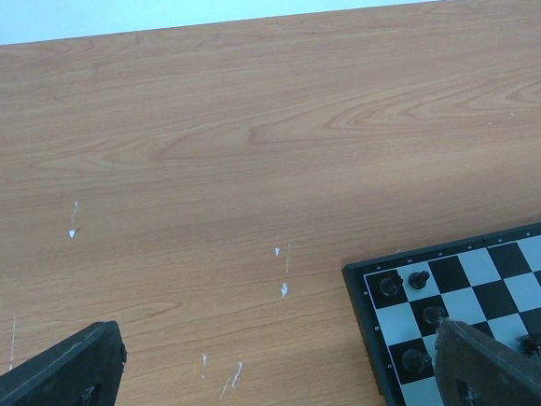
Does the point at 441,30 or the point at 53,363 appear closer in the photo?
the point at 53,363

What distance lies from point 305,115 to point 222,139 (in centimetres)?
10.3

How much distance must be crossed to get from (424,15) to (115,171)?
0.472 meters

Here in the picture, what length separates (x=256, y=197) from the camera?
388 millimetres

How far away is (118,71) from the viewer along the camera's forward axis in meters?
0.465

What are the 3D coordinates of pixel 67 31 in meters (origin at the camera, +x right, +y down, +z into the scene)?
(-0.265, -0.224, 0.482)

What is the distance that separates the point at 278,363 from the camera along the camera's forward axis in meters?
0.315

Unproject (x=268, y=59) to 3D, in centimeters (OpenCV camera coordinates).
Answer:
(-0.3, -18.7, 47.9)

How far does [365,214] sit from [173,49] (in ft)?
1.071

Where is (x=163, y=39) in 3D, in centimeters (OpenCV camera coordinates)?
(-14.2, -21.7, 49.1)

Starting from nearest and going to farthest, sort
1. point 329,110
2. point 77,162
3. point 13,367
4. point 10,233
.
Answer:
point 13,367
point 10,233
point 77,162
point 329,110

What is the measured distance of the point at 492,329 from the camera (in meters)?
0.314

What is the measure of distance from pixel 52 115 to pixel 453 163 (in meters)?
0.469

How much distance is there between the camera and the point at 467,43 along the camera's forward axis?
0.499m

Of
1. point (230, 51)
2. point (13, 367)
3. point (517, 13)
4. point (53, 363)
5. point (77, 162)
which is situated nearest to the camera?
point (53, 363)

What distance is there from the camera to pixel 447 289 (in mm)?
329

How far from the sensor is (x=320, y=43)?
494 mm

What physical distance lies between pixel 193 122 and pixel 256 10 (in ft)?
0.649

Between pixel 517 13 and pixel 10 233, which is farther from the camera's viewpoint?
pixel 517 13

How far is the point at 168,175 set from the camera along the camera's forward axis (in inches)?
15.67

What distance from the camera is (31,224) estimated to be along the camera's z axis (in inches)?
14.56

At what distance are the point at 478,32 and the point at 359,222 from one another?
0.354 meters

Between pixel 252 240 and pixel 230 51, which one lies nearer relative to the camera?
pixel 252 240
